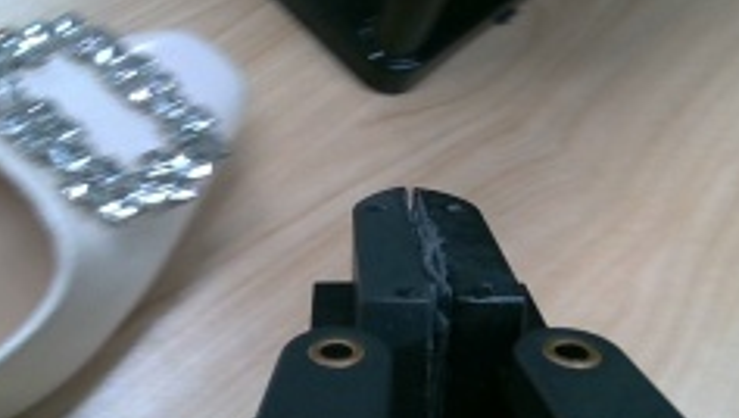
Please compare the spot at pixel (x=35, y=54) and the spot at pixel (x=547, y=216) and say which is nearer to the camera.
spot at pixel (x=35, y=54)
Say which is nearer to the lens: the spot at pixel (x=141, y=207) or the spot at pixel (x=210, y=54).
spot at pixel (x=141, y=207)
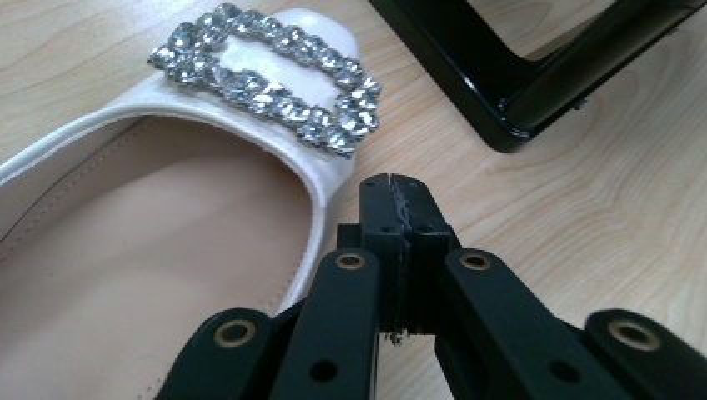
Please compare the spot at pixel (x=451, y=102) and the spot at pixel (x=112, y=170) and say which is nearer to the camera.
spot at pixel (x=112, y=170)
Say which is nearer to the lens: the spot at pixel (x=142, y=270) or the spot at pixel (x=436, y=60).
spot at pixel (x=142, y=270)
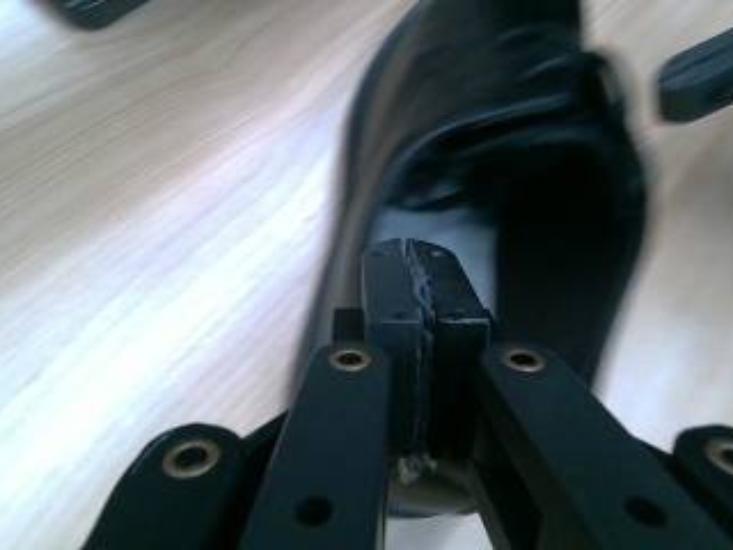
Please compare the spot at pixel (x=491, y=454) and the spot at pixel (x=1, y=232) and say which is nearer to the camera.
spot at pixel (x=491, y=454)
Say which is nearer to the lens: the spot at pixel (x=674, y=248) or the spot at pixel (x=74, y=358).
spot at pixel (x=74, y=358)
